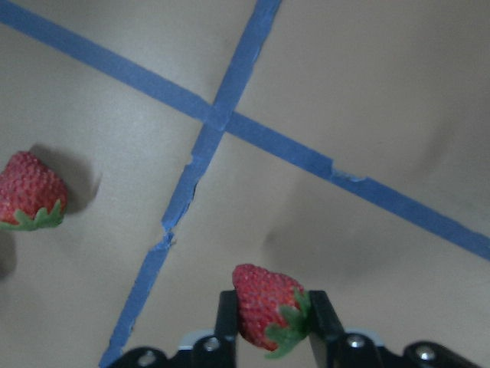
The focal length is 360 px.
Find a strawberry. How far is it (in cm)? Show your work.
Position in the image: (274, 304)
Opposite edges: (238, 313), (310, 304)
Span in the image = √((310 − 238)² + (313 − 304)²) = 73 px
True span ≈ 2.8 cm
Depth = focal length × true span ÷ span in the image = 360 × 2.8 ÷ 73 = 13.8 cm
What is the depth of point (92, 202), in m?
0.18
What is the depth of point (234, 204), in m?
0.17
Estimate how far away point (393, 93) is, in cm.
14.4
